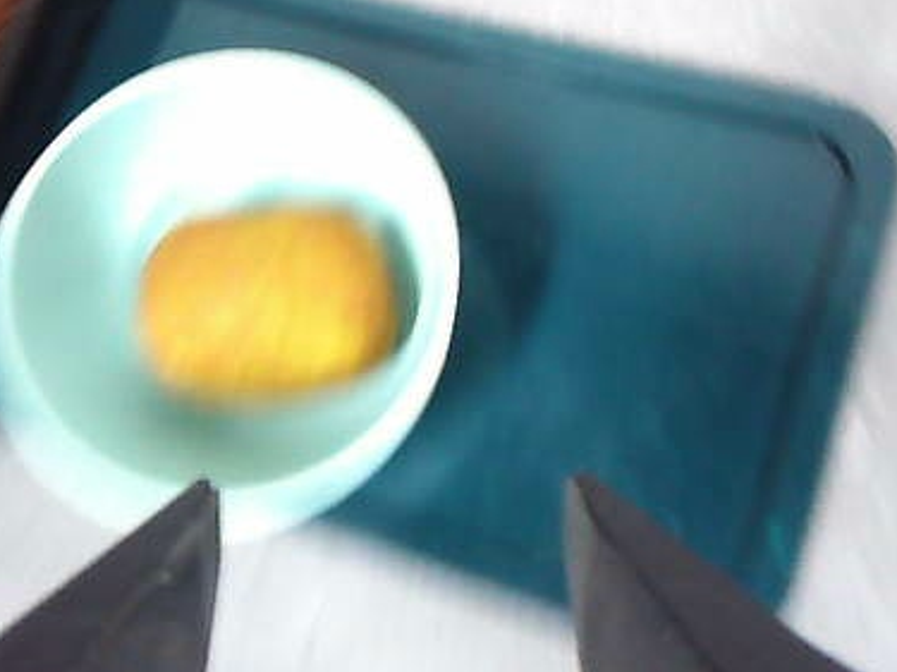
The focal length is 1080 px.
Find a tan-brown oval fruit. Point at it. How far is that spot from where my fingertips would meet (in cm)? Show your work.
Where the fingertips would meet: at (395, 513), depth ≈ 12.3 cm
Tan-brown oval fruit: at (269, 302), depth ≈ 27.2 cm
Forward = object depth - fingertip depth = 27.2 - 12.3 = 14.9 cm
Right of the fingertips ≈ -3.1 cm
Down from the fingertips ≈ -1.8 cm
Distance = sqrt(forward^2 + right^2 + down^2) = sqrt(14.9^2 + (-3.1)^2 + (-1.8)^2) = 15.3 cm
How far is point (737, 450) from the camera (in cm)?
28.8
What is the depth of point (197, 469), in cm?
27.1
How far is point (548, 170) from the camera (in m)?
0.316
